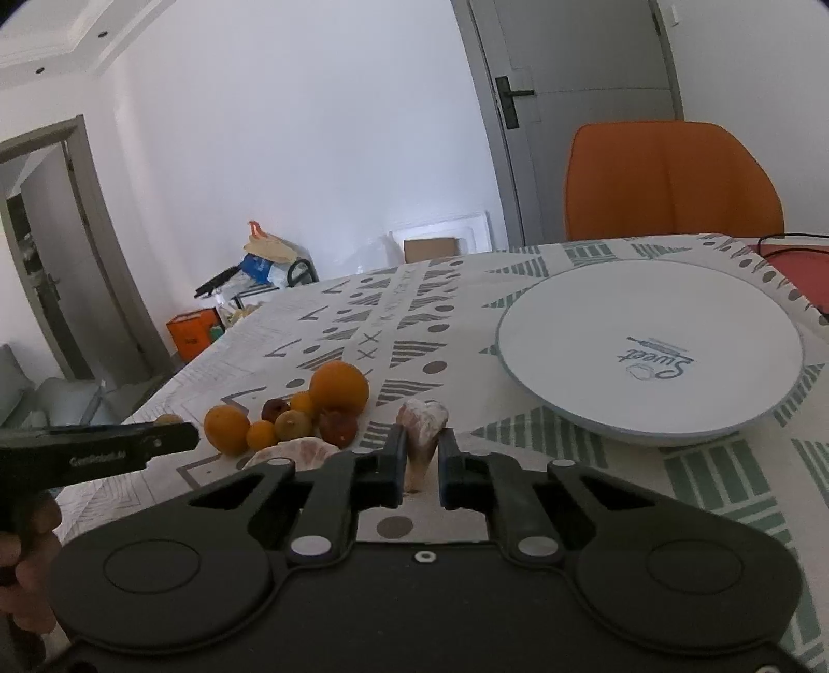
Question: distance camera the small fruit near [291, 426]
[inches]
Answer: 9.7 inches

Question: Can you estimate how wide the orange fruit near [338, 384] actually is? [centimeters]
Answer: 4.1 centimeters

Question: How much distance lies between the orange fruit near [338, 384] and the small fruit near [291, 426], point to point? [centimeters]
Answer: 4.3 centimeters

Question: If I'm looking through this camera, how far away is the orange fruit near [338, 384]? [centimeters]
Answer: 25.3 centimeters

